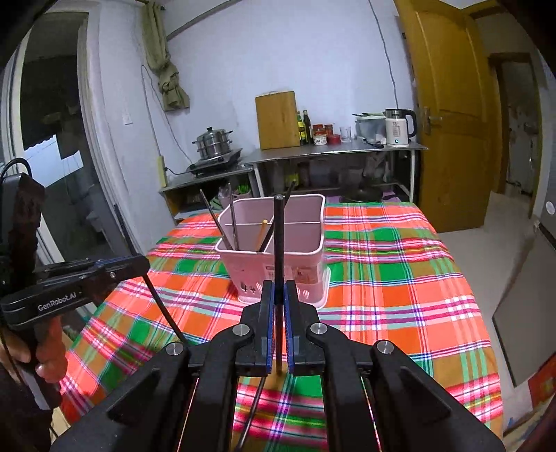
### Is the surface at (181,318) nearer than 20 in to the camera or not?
yes

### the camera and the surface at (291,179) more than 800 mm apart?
yes

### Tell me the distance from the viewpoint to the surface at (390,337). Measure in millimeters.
223 mm

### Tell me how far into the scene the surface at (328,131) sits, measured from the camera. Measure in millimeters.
1445 mm

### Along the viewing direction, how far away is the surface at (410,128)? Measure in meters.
1.014 m

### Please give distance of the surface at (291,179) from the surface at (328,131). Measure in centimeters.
47.5 cm

